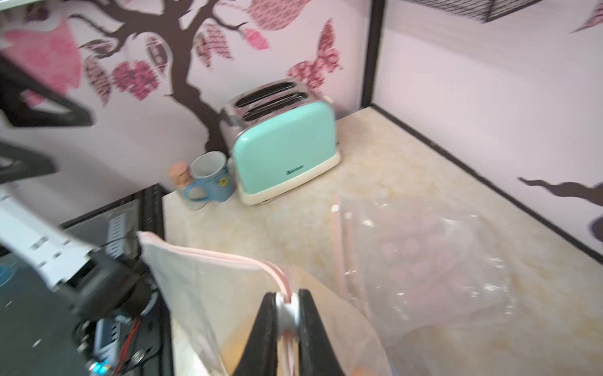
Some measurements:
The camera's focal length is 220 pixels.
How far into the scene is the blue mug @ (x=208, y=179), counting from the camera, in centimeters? About 48.6 centimeters
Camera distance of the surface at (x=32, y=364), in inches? About 14.7 inches
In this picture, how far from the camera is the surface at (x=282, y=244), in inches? About 18.9 inches
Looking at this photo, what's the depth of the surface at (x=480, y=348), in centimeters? About 35.0 centimeters
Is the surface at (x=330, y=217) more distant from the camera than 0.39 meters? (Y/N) Y
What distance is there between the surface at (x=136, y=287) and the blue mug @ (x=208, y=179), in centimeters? About 22.4 centimeters
